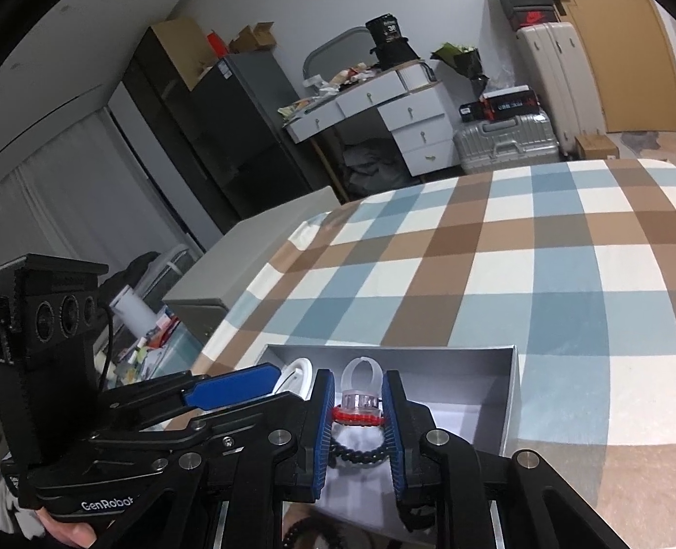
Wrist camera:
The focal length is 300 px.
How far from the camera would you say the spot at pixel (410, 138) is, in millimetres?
about 1505 mm

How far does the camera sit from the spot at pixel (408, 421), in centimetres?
about 8.2 cm

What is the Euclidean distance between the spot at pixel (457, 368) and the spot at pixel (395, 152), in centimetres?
about 187.9 cm

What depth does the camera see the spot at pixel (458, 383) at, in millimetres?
about 155 mm

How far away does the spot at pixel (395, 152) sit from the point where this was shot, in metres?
about 1.797 m

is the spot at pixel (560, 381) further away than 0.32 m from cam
nope

